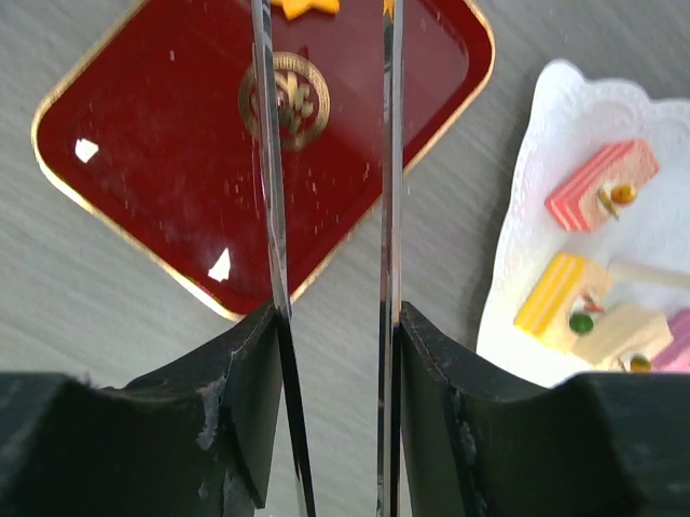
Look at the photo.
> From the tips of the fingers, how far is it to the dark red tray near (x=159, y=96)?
That's about 17.7 cm.
